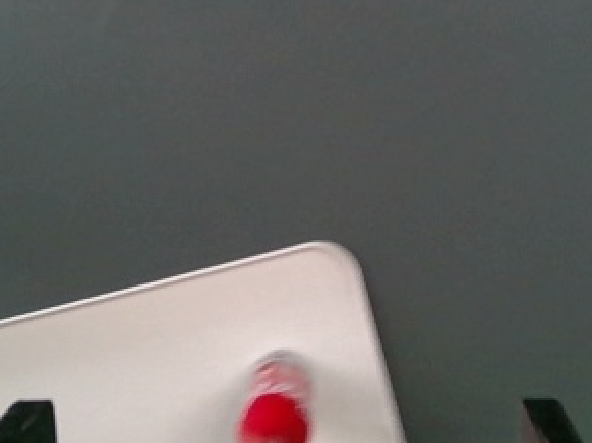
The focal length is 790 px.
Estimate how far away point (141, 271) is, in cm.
61.9
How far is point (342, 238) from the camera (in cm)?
62.4
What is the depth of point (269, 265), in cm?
62.2
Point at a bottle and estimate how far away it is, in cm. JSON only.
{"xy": [271, 429], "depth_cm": 48.6}
